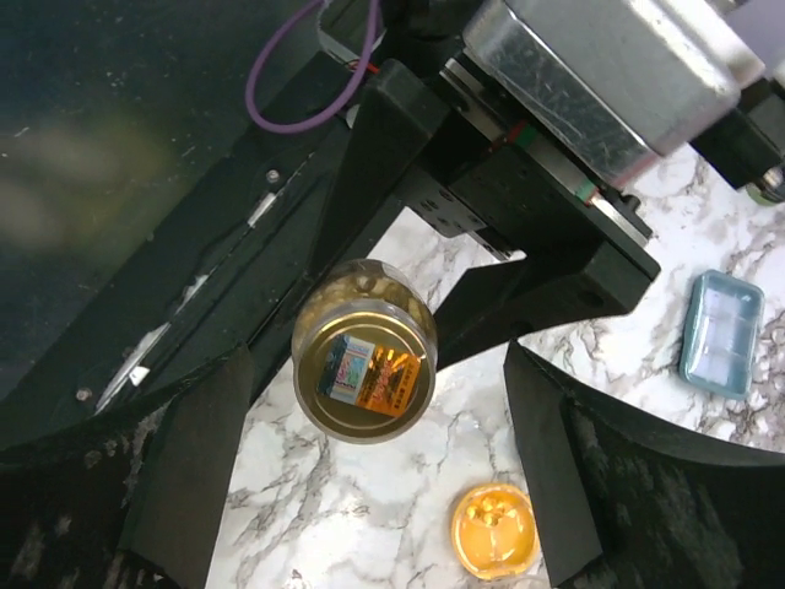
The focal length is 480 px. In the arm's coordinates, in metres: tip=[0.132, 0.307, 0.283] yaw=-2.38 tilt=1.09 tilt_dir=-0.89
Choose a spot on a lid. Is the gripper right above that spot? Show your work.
Lid: pixel (494, 530)
Where the gripper would land: (376, 360)
Error right in the picture ~ 0.129 m
Error up in the picture ~ -0.118 m
Picture right, in the arm's axes = (cos(yaw), sin(yaw)) = (cos(-2.38), sin(-2.38)) = (-0.724, -0.690)
Picture up, in the arm's axes = (-sin(yaw), cos(yaw)) = (0.690, -0.724)
Move = error right * picture right + error up * picture up = 0.129 * (-0.724, -0.690) + (-0.118) * (0.690, -0.724) = (-0.175, -0.004) m
New position = tip + move = (0.132, 0.307) + (-0.175, -0.004) = (-0.043, 0.303) m
Distance to move = sqrt((-0.175)**2 + (-0.004)**2) = 0.175 m
Lined up (within 0.02 m)? 0.175 >= 0.02, so no
